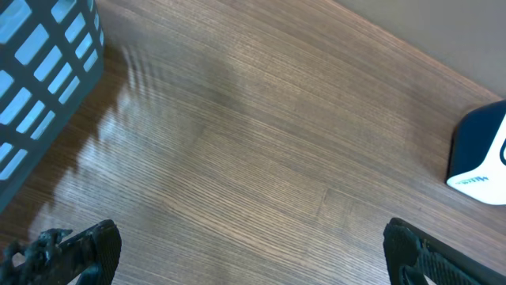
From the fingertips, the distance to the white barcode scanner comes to 34.9 centimeters.
